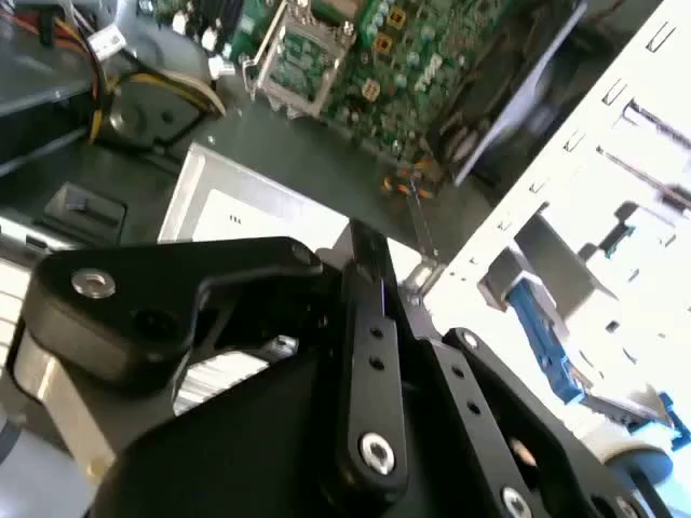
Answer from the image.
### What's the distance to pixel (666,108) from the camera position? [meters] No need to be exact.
Roughly 0.33 m.

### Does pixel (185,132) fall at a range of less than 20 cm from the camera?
No.

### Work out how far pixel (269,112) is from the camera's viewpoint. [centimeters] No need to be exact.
Roughly 29 cm.

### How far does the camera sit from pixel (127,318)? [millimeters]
Roughly 67 mm.

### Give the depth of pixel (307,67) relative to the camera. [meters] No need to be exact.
Roughly 0.31 m.

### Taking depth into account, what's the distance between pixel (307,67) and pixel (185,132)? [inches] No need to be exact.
Roughly 5 in.

